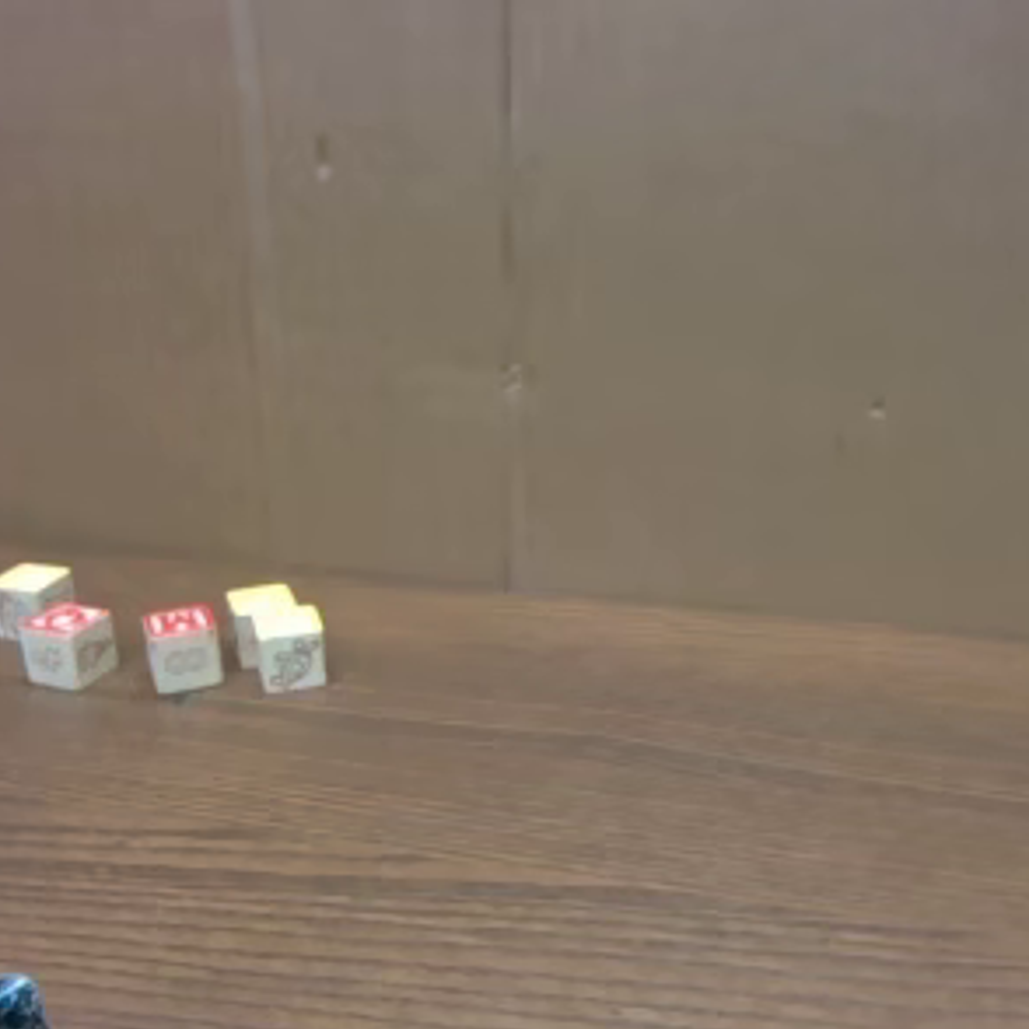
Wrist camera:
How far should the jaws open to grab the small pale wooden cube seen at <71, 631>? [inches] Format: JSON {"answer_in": 1.6}
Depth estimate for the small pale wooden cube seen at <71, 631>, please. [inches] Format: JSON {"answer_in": 20.8}
